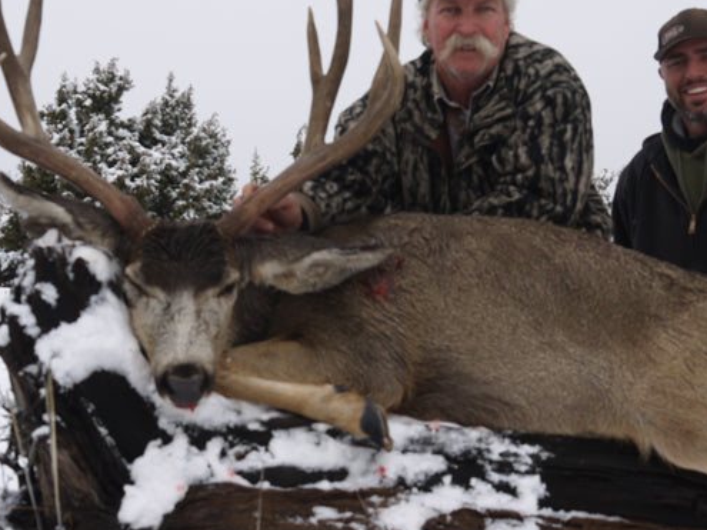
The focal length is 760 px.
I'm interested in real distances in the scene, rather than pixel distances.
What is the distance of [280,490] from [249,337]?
125 cm

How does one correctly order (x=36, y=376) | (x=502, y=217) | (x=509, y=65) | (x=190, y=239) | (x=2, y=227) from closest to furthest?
(x=36, y=376)
(x=190, y=239)
(x=502, y=217)
(x=509, y=65)
(x=2, y=227)

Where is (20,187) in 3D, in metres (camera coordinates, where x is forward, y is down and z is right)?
(3.44, -0.35, -1.49)

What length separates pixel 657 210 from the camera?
5.58 m

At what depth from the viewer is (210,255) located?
3.61 metres

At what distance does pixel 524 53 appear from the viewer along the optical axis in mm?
5195

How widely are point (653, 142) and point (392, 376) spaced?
3523mm

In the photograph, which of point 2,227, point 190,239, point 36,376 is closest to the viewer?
point 36,376

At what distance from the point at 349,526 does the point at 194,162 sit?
2229 centimetres

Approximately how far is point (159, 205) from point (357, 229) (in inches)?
664

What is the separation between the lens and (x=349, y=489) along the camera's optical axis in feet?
9.32

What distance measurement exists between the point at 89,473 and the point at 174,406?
384 millimetres

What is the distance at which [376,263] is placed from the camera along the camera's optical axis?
370 centimetres

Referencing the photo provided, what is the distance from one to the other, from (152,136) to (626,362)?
20980 millimetres

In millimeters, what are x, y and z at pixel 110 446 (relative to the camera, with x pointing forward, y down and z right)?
(2857, 671, -898)

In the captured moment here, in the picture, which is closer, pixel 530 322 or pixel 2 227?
pixel 530 322

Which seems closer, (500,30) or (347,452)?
(347,452)

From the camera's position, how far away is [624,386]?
3429 millimetres

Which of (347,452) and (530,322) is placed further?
(530,322)

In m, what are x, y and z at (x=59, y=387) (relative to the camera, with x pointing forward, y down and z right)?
(2.79, 0.44, -1.06)

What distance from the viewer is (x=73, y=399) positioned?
9.25ft

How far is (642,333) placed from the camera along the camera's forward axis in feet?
11.6

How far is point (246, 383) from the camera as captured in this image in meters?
3.25
